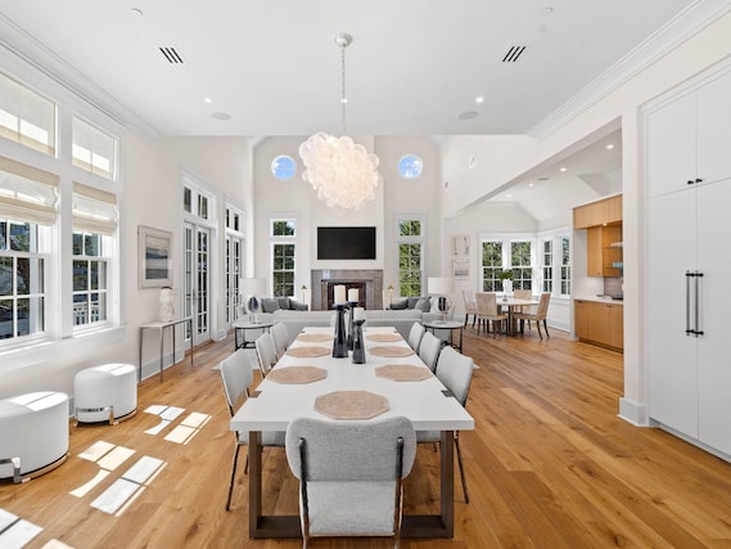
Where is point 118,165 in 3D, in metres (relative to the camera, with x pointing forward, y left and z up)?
(3.84, 2.64, 1.17)

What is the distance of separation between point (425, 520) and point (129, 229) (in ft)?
13.1

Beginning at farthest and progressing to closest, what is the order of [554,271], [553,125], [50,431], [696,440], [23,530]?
[554,271], [553,125], [696,440], [50,431], [23,530]

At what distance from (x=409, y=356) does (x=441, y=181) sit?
7.93 metres

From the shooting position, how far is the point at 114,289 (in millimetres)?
3802

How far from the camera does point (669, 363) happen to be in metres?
2.90

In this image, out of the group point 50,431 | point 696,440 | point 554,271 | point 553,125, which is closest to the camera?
point 50,431

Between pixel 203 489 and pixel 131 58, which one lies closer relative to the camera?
pixel 203 489

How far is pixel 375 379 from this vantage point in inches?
79.1

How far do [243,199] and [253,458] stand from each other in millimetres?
7734

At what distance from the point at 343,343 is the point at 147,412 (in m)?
2.09

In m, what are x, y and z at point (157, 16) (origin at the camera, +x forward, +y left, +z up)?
(2.37, 1.37, 1.69)

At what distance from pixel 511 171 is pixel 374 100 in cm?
283

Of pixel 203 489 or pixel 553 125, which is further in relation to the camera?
pixel 553 125

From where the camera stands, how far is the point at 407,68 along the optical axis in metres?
3.12

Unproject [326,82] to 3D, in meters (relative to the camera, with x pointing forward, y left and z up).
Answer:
(3.32, 0.35, 1.72)

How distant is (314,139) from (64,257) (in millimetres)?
2423

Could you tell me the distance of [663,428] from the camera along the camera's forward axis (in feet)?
9.96

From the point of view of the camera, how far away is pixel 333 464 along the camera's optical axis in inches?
49.6

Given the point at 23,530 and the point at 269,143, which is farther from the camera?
the point at 269,143

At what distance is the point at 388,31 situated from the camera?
262 centimetres

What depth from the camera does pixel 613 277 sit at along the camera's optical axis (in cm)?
667

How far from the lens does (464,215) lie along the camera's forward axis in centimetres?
951
